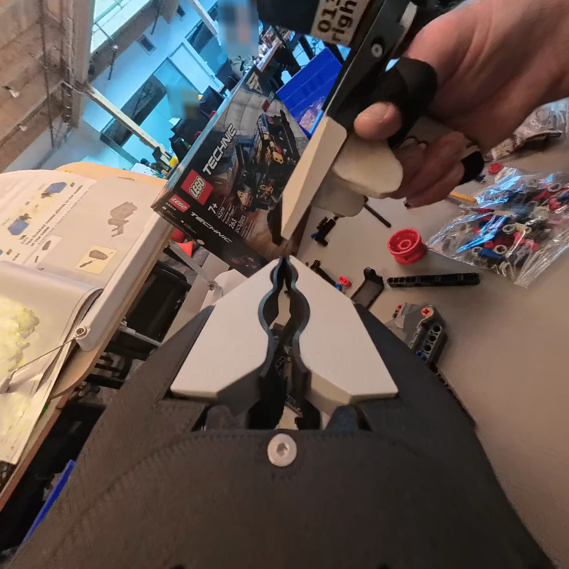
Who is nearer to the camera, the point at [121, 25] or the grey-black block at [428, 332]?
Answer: the grey-black block at [428, 332]
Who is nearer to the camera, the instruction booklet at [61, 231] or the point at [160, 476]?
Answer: the point at [160, 476]
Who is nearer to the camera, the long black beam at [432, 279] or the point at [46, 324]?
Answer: the long black beam at [432, 279]
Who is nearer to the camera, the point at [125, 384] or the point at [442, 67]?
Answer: the point at [125, 384]
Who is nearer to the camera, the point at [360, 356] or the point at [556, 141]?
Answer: the point at [360, 356]
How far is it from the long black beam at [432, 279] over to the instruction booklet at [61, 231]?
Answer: about 46.4 cm
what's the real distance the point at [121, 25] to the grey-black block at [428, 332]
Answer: about 736.1 cm
